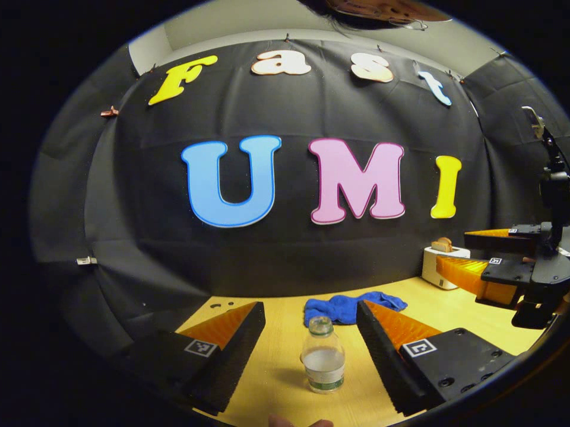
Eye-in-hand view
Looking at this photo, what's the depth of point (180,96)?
55.7 cm

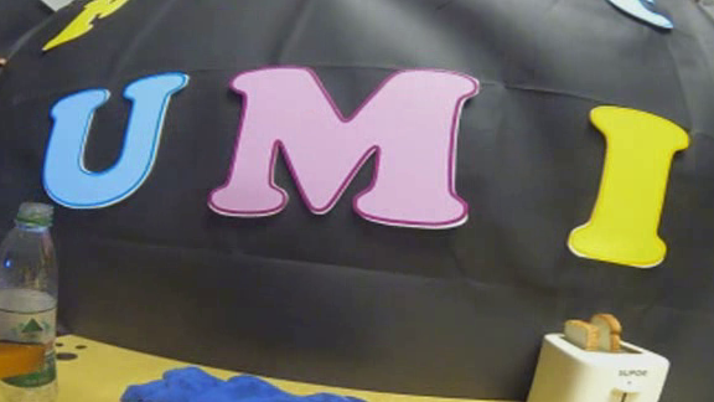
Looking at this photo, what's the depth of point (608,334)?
38.7 cm

